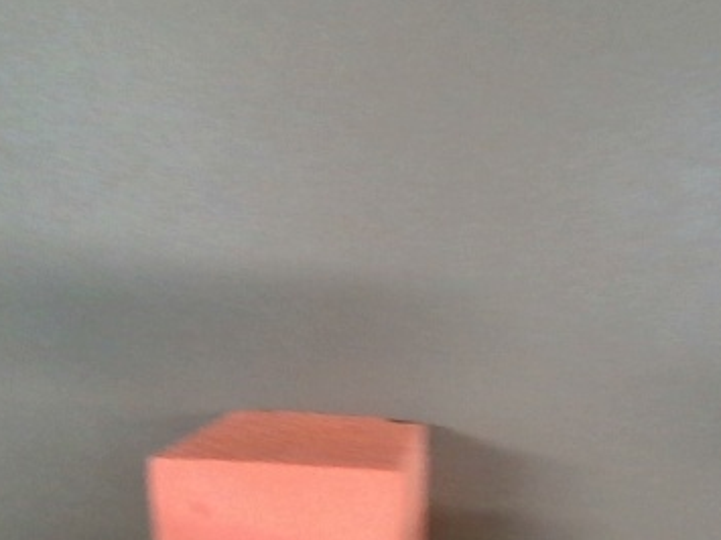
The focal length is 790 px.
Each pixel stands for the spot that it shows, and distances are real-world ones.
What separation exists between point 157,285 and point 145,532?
0.254 feet

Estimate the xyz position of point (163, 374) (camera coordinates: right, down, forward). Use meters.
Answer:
(-0.059, 0.032, 0.246)

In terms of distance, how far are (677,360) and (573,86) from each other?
0.083 metres

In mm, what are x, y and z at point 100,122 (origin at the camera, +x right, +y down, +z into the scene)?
(-76, -43, 249)

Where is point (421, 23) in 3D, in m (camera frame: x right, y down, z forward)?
(0.018, -0.069, 0.230)

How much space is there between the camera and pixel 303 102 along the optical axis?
9.33 inches

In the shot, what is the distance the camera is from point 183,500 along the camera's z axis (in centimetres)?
17.9

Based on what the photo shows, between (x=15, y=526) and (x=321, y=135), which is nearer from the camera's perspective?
(x=321, y=135)

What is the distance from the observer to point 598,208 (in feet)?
0.721

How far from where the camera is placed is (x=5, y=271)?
25.6 cm

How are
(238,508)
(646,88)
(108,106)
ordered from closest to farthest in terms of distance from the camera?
(238,508) → (646,88) → (108,106)

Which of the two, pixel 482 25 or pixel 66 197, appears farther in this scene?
pixel 66 197

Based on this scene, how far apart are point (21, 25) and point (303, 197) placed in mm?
99

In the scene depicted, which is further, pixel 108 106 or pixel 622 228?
pixel 108 106

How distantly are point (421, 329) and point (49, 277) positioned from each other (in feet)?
0.377

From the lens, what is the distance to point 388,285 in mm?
232

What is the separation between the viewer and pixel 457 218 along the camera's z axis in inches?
8.98

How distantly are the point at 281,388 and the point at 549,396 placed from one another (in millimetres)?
80

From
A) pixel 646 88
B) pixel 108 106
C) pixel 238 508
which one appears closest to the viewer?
pixel 238 508

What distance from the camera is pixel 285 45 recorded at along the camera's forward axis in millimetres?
238

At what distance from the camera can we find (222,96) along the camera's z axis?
0.242 meters

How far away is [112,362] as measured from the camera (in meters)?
0.249

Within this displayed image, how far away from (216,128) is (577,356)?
0.125 meters
